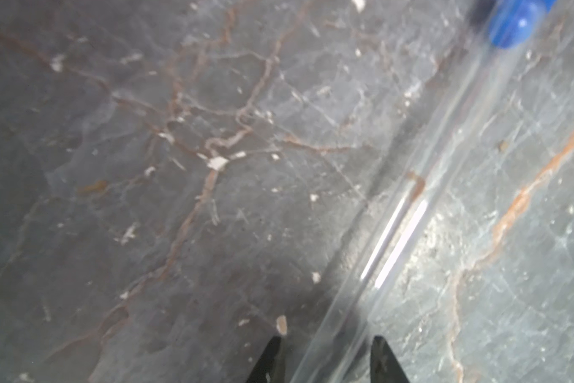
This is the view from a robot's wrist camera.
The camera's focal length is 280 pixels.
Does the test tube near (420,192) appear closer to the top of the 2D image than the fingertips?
yes
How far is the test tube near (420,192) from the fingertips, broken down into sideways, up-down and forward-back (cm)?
right by 3.3, up by 4.4, forward by 2.6
